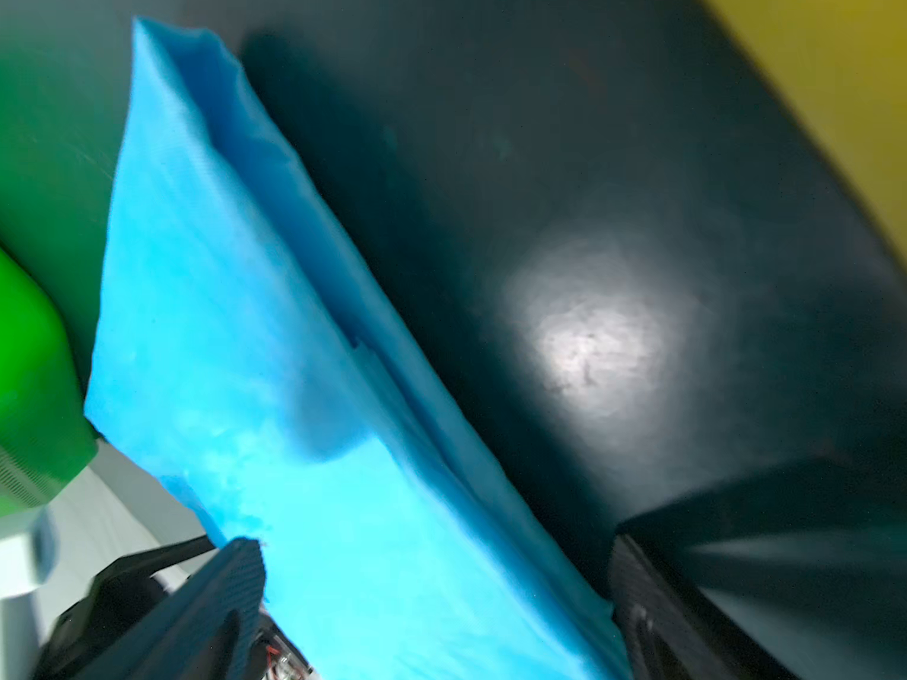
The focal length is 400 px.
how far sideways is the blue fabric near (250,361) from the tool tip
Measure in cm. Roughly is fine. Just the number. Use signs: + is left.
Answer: +5
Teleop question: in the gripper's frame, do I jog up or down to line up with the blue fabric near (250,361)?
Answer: up
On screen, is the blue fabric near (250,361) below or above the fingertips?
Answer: above
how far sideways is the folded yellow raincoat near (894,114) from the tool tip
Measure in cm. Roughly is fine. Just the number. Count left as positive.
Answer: -5
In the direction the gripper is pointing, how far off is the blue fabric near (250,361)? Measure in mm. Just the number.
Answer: 23
